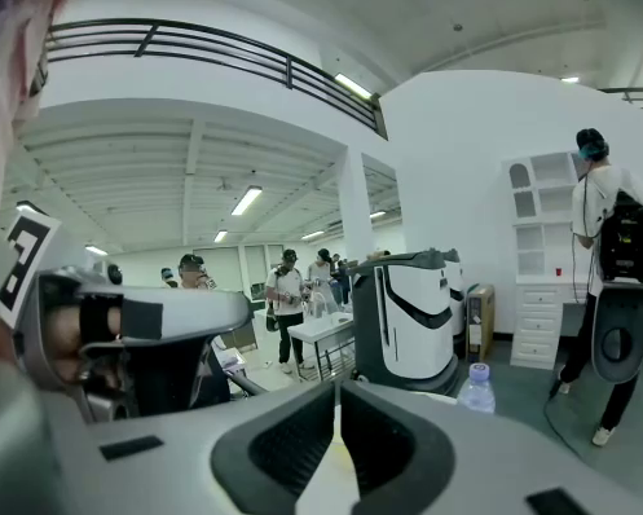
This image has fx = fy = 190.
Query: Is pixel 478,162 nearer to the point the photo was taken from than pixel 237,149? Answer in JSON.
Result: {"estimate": true}
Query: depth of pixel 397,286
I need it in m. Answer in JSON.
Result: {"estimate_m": 1.14}
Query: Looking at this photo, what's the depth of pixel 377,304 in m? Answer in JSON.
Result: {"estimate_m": 1.26}
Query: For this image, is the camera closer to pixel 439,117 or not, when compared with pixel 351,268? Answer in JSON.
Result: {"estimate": false}
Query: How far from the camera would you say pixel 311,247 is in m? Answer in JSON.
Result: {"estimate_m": 6.05}
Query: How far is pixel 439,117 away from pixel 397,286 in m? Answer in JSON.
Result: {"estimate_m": 2.36}
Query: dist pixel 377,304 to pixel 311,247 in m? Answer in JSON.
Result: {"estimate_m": 4.88}
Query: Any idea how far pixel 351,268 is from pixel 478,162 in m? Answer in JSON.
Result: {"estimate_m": 1.87}
